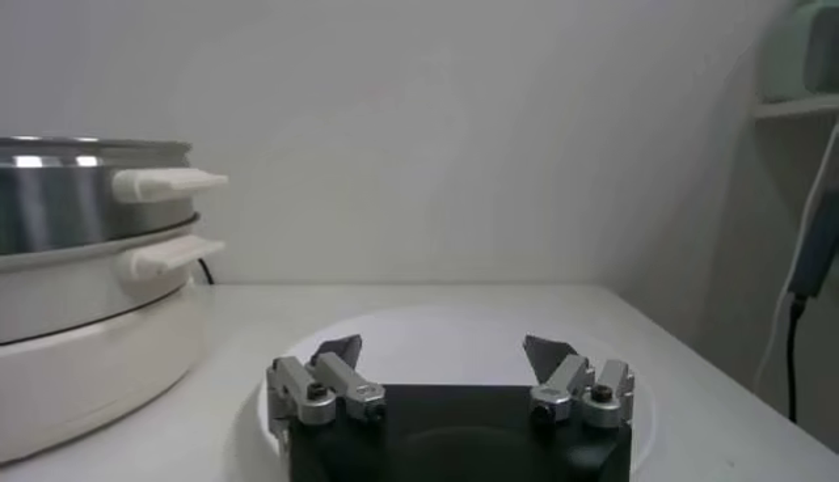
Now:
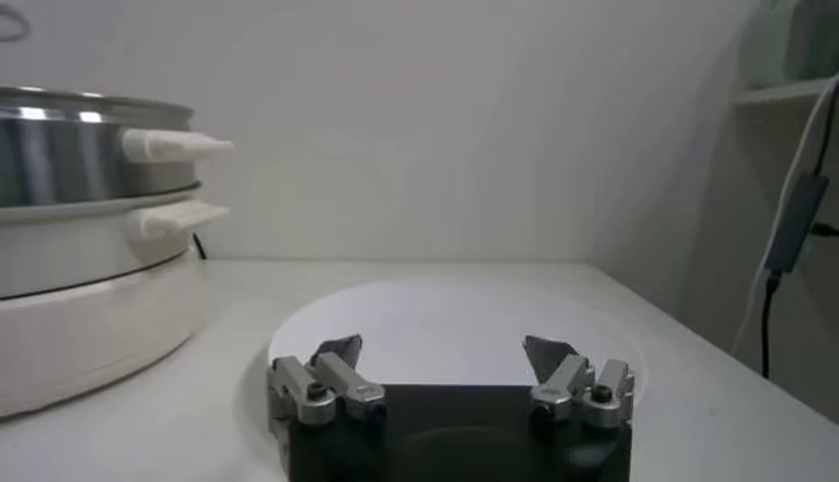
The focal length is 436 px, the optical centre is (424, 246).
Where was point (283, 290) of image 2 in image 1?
[287, 317]
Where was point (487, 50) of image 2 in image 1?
[491, 71]
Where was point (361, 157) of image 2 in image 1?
[366, 181]
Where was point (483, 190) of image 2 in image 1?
[490, 211]
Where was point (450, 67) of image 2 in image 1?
[454, 89]
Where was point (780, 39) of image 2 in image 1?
[799, 51]
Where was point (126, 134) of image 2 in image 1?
[116, 176]
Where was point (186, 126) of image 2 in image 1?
[184, 161]
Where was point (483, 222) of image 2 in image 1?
[491, 243]
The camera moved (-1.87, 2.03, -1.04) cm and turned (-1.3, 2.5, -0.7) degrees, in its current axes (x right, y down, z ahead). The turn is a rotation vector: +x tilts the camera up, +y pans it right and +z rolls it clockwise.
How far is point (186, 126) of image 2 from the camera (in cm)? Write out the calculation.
In image 1: (184, 161)
Lens distortion: small
With the camera's turn undone = (184, 161) rotated by (1.3, -2.5, 0.7) degrees = (158, 145)
Parallax in x = 158 − 186 = -28 px
Pixels from centre = 158 − 424 = -266 px
Depth = (focal length × move right − pixels from centre × move ahead) ÷ parallax = (436 × (-1.87) − (-266) × (-1.04)) ÷ (-28) = (-815.32 − 276.64) ÷ (-28) = -1091.96 ÷ (-28) = 39.0 cm
